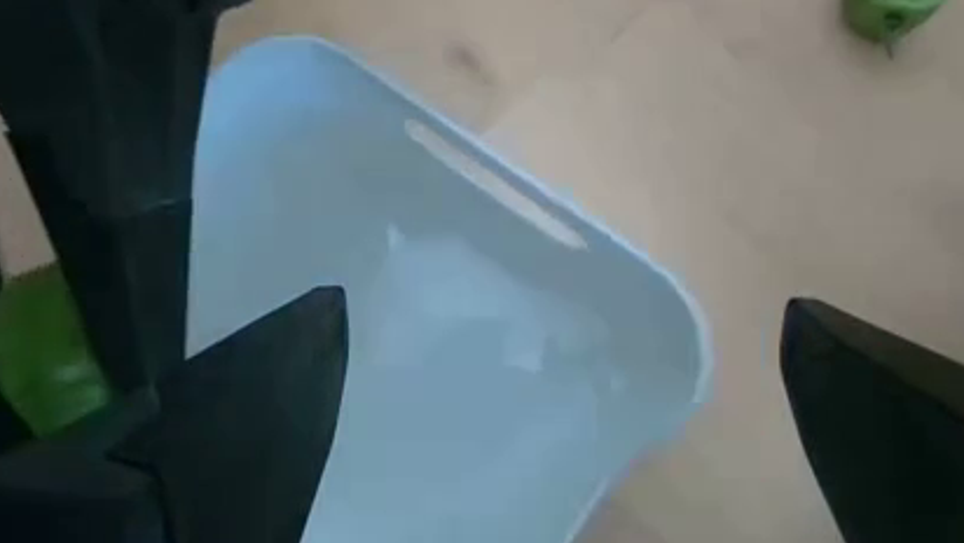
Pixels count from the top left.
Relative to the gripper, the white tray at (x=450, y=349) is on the left.
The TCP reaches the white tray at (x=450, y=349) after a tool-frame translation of 2.8 cm to the left, 8.2 cm down and 12.1 cm forward.
